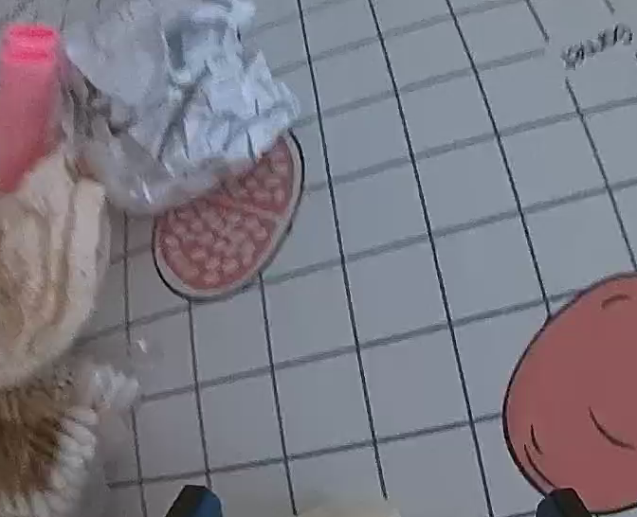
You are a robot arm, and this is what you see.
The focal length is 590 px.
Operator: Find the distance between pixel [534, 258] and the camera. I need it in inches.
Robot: 7 in
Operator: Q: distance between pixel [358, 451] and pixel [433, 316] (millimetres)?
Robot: 47 mm
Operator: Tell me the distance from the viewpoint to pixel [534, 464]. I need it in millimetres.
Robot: 148 mm
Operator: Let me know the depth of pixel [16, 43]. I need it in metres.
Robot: 0.18 m
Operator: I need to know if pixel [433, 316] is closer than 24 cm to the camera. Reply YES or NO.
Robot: YES
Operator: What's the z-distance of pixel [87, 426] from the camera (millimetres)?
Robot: 181 mm
